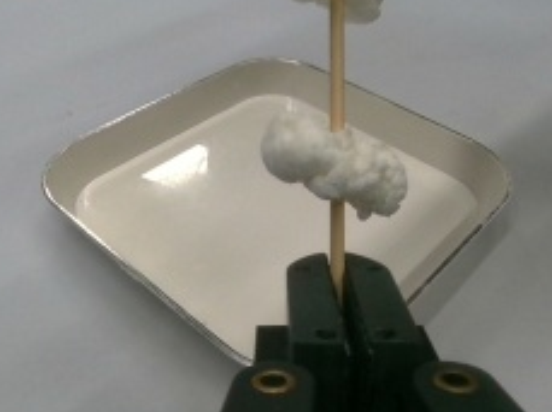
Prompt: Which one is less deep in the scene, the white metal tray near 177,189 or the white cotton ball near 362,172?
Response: The white cotton ball

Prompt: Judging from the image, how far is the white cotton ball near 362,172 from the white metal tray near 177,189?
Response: About 12.3 cm

